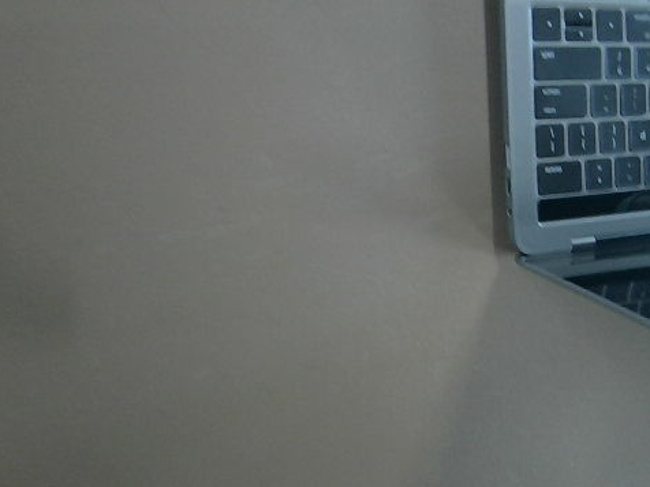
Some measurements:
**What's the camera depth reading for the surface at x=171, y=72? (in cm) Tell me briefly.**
The surface at x=171, y=72 sits about 25.5 cm away.

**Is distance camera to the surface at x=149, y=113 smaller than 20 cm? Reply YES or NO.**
NO.

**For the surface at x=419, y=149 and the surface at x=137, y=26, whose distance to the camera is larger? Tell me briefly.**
The more distant is the surface at x=419, y=149.

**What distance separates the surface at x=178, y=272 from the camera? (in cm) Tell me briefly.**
The depth is 26.3 cm.

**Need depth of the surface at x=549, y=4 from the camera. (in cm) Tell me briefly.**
The depth is 29.8 cm.

